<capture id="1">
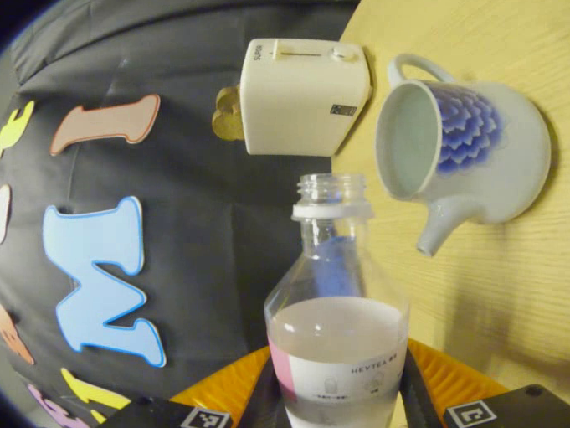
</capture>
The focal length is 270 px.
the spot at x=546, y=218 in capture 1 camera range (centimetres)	9.2
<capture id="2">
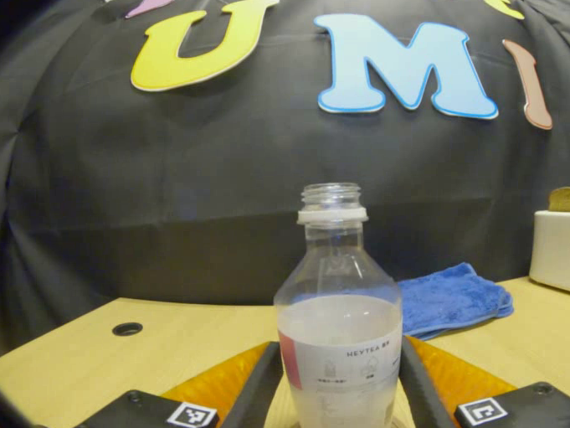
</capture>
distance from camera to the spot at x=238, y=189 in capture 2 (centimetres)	46.1
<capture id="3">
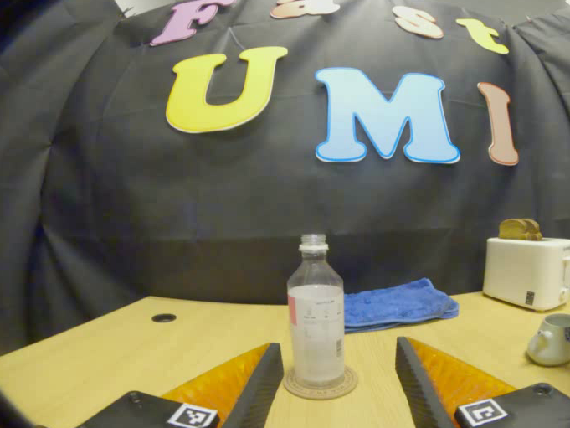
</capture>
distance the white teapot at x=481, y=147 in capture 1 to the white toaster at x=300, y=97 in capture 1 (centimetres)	23.6
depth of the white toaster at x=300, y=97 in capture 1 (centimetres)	28.4
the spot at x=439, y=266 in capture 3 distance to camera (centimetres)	59.0
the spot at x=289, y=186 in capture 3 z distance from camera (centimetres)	62.9
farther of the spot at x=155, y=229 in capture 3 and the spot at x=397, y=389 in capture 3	spot at x=155, y=229 in capture 3
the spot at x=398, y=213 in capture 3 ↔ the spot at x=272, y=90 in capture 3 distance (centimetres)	49.1
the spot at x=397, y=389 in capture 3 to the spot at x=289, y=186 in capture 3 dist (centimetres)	51.7
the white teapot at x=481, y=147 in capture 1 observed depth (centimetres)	9.3
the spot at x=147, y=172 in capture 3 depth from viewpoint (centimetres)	67.0
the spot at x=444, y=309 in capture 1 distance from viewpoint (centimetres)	18.5
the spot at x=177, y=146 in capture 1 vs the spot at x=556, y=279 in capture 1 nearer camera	spot at x=556, y=279 in capture 1
